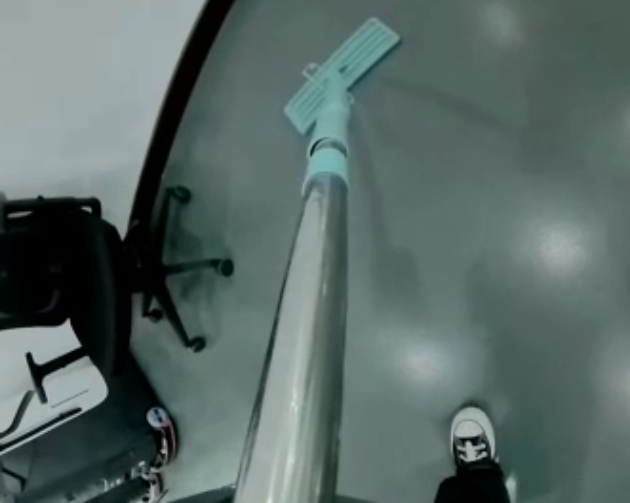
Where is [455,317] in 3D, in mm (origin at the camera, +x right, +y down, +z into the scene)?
(344, 143, 664)

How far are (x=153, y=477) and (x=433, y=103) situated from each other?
275.4 cm

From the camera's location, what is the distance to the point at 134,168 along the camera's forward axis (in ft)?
3.869

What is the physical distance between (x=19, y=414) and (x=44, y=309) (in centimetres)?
76.9

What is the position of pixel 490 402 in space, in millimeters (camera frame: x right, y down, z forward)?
(446, 339, 597)

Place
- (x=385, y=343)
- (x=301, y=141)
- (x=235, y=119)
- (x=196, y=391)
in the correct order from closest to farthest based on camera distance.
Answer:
(x=385, y=343) → (x=301, y=141) → (x=235, y=119) → (x=196, y=391)

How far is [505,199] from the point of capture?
2.042 ft

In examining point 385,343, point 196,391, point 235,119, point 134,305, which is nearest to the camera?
point 385,343

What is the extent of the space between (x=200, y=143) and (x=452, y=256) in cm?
101.5

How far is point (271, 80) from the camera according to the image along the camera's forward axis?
38.01 inches

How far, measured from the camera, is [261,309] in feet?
3.231

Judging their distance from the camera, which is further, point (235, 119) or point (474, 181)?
point (235, 119)

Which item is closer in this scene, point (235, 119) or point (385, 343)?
point (385, 343)

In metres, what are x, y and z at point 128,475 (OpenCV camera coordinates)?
(-1.131, 1.295, 1.153)

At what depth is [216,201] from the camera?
1.100m

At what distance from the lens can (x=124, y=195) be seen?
120.0 cm

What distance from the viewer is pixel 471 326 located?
0.644 metres

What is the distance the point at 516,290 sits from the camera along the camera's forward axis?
1.958 ft

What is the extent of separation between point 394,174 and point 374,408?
2.121 feet

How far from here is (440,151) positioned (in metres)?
0.700

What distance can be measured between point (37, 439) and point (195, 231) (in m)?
1.398

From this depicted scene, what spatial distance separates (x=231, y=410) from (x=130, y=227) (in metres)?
0.907

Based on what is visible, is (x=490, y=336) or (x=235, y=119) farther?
(x=235, y=119)
